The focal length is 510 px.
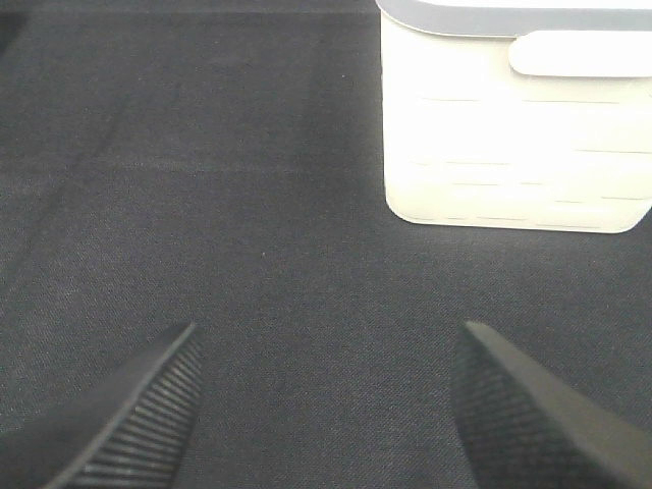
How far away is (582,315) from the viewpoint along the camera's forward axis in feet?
1.304

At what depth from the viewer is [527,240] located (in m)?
0.443

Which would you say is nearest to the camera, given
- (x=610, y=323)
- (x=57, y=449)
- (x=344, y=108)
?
(x=57, y=449)

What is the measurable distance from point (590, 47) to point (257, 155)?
12.45 inches

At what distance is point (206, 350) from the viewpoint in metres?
0.385

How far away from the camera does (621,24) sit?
11.10 inches

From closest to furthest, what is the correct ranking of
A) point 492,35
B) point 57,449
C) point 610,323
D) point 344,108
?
point 57,449
point 492,35
point 610,323
point 344,108

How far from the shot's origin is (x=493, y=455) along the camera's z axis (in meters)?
0.100

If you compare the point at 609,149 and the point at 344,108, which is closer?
the point at 609,149

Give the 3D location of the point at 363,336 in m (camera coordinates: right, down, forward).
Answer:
(0.028, 0.084, 0.390)

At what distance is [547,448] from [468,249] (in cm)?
36.8

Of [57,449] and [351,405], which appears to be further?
[351,405]

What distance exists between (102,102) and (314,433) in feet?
1.417

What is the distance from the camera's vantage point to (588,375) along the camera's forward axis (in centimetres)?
36.7

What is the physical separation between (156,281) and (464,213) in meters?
0.264

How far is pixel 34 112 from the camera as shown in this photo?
0.563 metres

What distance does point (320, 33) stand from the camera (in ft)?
2.127

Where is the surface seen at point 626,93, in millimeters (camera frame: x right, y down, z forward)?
(185, -82, 317)

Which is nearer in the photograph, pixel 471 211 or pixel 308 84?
pixel 471 211

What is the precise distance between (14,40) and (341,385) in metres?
0.609

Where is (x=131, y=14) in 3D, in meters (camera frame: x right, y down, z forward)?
(-0.258, -0.281, 0.682)

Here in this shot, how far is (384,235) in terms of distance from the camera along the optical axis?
0.451m

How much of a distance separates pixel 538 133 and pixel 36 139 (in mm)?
484
